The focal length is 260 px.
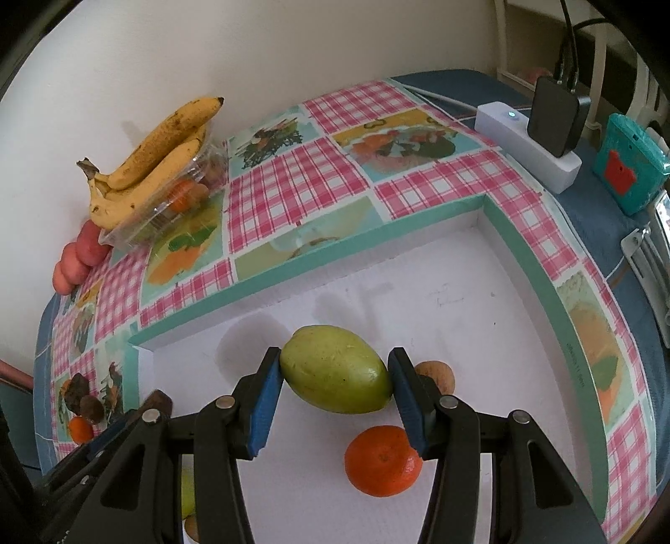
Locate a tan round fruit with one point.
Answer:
(438, 374)

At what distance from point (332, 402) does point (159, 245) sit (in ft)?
0.86

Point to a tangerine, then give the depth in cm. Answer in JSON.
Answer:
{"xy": [383, 460], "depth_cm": 8.9}

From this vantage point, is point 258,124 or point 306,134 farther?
point 258,124

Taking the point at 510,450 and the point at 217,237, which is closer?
the point at 510,450

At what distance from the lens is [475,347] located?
0.12 m

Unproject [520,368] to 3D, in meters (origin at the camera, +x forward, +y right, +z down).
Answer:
(0.112, 0.105, 0.045)

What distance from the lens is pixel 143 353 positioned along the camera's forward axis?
6.83 inches

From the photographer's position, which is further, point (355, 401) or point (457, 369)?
point (457, 369)

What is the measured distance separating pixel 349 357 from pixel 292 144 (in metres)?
0.26

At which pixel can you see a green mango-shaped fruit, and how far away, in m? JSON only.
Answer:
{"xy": [335, 380], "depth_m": 0.100}

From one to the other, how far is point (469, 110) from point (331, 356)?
1.000ft

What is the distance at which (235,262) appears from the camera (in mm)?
190

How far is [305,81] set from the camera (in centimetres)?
28.5

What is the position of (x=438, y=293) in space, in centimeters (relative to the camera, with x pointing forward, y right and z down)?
(14.4, 6.2, 0.3)

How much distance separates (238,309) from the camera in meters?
0.17

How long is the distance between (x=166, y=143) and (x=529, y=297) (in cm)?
35.5

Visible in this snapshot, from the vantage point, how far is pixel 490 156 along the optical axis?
0.560 feet

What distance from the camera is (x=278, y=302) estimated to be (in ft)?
0.55

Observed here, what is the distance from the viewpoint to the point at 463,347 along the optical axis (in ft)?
0.42
